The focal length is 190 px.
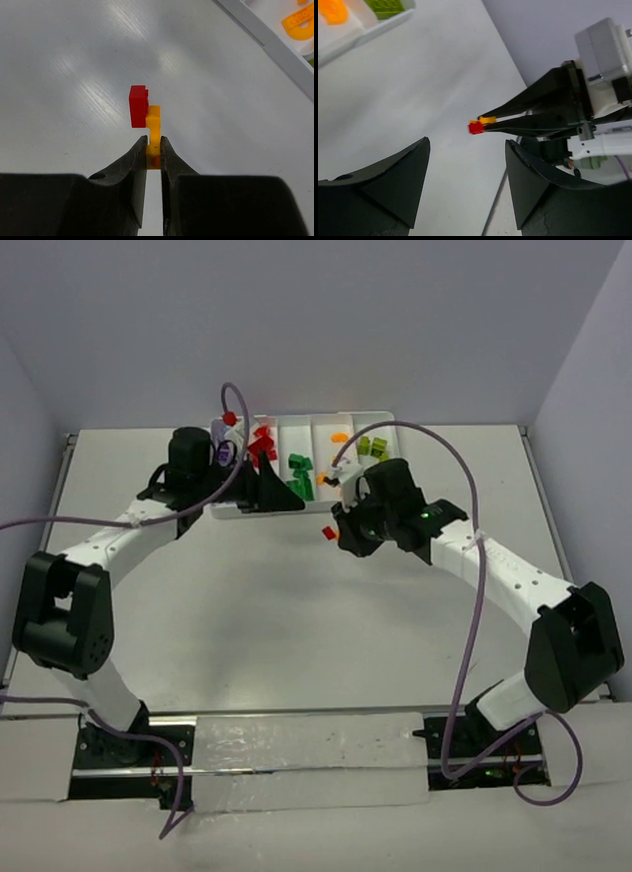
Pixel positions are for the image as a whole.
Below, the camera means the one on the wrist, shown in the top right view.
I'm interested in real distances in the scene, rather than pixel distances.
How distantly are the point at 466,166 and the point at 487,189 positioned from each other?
0.309ft

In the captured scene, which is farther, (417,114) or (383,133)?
(417,114)

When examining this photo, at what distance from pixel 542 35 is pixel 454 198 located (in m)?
0.57

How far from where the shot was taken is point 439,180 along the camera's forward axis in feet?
1.20

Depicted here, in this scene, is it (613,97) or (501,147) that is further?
(501,147)

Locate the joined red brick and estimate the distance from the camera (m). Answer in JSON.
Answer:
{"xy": [475, 127], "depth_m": 0.219}

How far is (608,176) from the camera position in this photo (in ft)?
3.58

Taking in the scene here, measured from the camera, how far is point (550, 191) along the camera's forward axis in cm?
6.2

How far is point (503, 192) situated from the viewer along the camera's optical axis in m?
0.51

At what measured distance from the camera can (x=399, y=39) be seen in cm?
35.3

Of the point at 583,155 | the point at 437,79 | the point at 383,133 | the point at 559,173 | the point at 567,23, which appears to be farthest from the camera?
the point at 567,23

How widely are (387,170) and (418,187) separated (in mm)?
44

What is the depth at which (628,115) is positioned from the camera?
0.21 meters

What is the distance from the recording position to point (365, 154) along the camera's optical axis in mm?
277

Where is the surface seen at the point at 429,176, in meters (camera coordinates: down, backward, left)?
(0.106, -0.352, 0.082)

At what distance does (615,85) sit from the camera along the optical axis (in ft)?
0.42

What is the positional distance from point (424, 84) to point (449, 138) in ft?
0.40

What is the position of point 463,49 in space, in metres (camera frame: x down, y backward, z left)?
(-0.178, -0.491, 0.028)
